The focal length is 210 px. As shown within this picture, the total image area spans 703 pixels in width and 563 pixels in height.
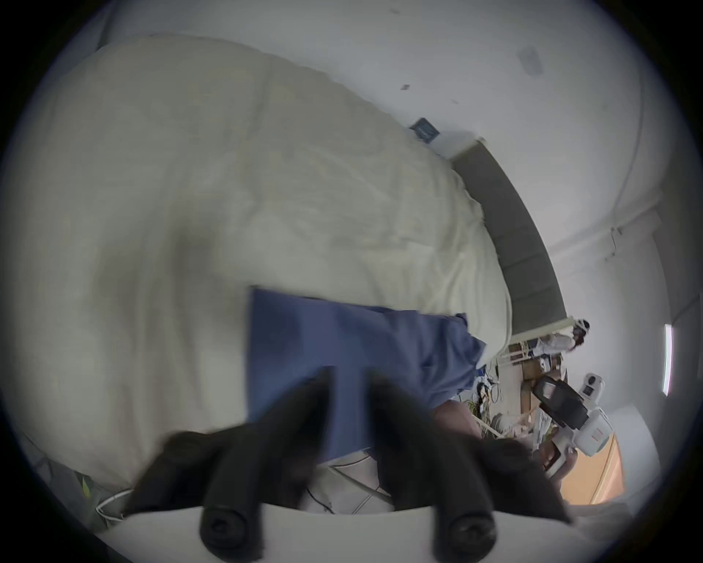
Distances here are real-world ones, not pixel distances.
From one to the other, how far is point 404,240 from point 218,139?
37.1cm

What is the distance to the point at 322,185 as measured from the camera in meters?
0.31

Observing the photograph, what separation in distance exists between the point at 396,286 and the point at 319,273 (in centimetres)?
14.4

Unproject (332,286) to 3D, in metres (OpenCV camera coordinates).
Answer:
(-0.024, 0.005, 0.255)

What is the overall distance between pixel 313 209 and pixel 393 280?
0.17 meters

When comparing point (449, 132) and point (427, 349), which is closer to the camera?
point (427, 349)

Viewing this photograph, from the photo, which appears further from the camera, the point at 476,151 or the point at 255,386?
the point at 476,151

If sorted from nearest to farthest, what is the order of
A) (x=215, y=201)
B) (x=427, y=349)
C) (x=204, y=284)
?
1. (x=204, y=284)
2. (x=215, y=201)
3. (x=427, y=349)

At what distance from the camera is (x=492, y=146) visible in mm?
1070

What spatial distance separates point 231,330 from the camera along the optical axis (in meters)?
0.17

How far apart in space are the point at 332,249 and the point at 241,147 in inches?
8.22

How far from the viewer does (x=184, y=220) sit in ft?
0.54

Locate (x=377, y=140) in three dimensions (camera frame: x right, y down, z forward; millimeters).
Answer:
(79, -433, 539)

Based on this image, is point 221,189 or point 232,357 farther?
point 221,189

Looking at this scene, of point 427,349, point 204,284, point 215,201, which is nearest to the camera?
point 204,284

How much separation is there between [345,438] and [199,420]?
151 millimetres

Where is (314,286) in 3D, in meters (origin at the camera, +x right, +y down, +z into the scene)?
(-0.044, 0.005, 0.239)

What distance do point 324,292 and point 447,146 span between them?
4.685 ft

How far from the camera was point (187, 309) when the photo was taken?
0.478ft

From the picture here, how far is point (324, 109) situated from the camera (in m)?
0.43

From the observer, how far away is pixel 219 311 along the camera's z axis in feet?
0.54

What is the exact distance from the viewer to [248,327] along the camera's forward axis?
6.91 inches

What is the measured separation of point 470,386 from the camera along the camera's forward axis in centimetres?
34.4
